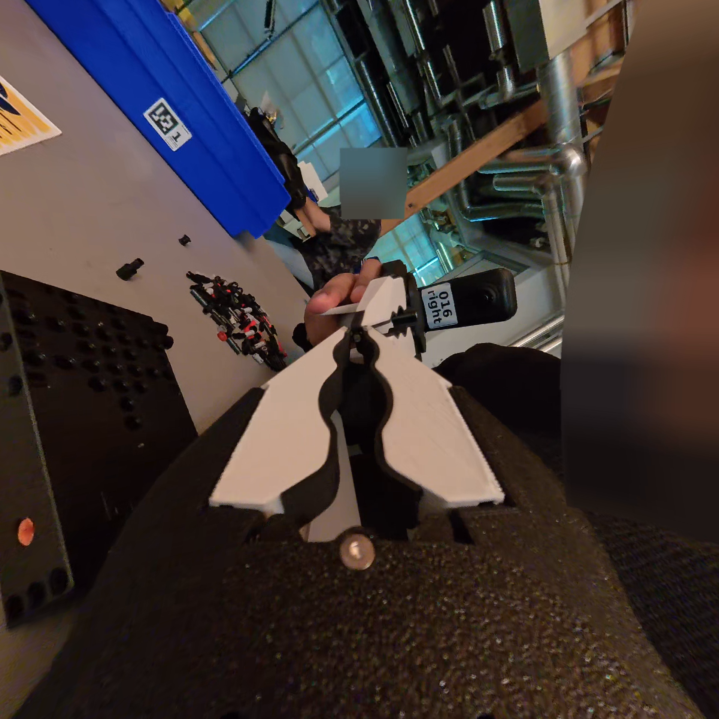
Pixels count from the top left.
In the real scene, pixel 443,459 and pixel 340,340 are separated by six centimetres, point to point.
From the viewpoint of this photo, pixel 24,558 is eight centimetres away.
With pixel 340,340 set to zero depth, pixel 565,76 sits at one hundred ninety-four centimetres.
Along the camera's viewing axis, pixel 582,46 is two hundred twenty-six centimetres out.
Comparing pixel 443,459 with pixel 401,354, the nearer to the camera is pixel 443,459.
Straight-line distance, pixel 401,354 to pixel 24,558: twelve centimetres.
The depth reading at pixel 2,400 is nine centimetres.
